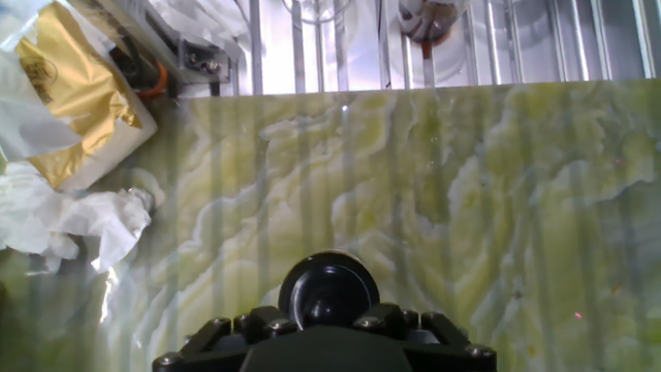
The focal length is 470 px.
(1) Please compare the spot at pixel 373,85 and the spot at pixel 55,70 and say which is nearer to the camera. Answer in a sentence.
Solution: The spot at pixel 55,70 is closer to the camera.
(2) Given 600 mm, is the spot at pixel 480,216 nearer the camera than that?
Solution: Yes.
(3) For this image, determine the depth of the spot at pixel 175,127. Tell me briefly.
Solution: 428 mm from the camera.
